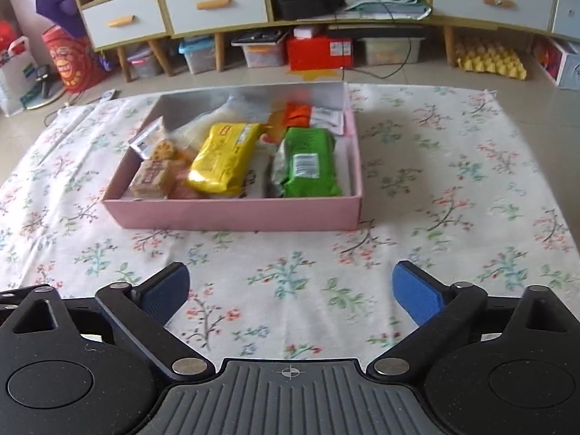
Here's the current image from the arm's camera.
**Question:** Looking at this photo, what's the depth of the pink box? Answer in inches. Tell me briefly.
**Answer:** Depth: 17.5 inches.

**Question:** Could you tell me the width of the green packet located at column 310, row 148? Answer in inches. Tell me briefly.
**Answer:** Around 1.7 inches, I'd say.

